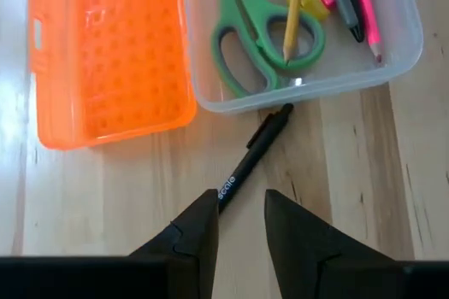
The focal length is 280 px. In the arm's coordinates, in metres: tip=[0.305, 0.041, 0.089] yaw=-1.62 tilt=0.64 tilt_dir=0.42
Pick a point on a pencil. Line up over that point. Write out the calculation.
Pencil: pixel (292, 20)
Going straight down, the gripper lands at: (276, 209)
Offset right in the image ~ 0.020 m
Offset up in the image ~ 0.123 m
Image right, in the arm's axes = (cos(yaw), sin(yaw)) = (cos(-1.62), sin(-1.62)) = (-0.049, -0.999)
Image up, in the arm's axes = (-sin(yaw), cos(yaw)) = (0.999, -0.049)
Move = offset right * image right + offset up * image up = 0.020 * (-0.049, -0.999) + 0.123 * (0.999, -0.049) = (0.122, -0.026) m
Target = tip + move = (0.305, 0.041) + (0.122, -0.026) = (0.427, 0.015) m
Length of the move = sqrt(0.122**2 + (-0.026)**2) = 0.125 m
Lined up to begin with (within 0.02 m)? 0.125 >= 0.02, so no
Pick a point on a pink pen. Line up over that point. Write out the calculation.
Pink pen: pixel (373, 30)
Going straight down, the gripper lands at: (276, 209)
Offset right in the image ~ 0.069 m
Offset up in the image ~ 0.114 m
Image right, in the arm's axes = (cos(yaw), sin(yaw)) = (cos(-1.62), sin(-1.62)) = (-0.049, -0.999)
Image up, in the arm's axes = (-sin(yaw), cos(yaw)) = (0.999, -0.049)
Move = offset right * image right + offset up * image up = 0.069 * (-0.049, -0.999) + 0.114 * (0.999, -0.049) = (0.111, -0.075) m
Target = tip + move = (0.305, 0.041) + (0.111, -0.075) = (0.416, -0.034) m
Length of the move = sqrt(0.111**2 + (-0.075)**2) = 0.134 m
Lined up to begin with (within 0.02 m)? 0.134 >= 0.02, so no
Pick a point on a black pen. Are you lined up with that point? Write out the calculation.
Black pen: pixel (272, 126)
Going straight down, the gripper lands at: (276, 209)
Offset right in the image ~ 0.000 m
Offset up in the image ~ 0.057 m
Image right, in the arm's axes = (cos(yaw), sin(yaw)) = (cos(-1.62), sin(-1.62)) = (-0.049, -0.999)
Image up, in the arm's axes = (-sin(yaw), cos(yaw)) = (0.999, -0.049)
Move = offset right * image right + offset up * image up = 0.000 * (-0.049, -0.999) + 0.057 * (0.999, -0.049) = (0.057, -0.003) m
Target = tip + move = (0.305, 0.041) + (0.057, -0.003) = (0.362, 0.038) m
Length of the move = sqrt(0.057**2 + (-0.003)**2) = 0.057 m
Lined up (within 0.02 m)? 0.057 >= 0.02, so no
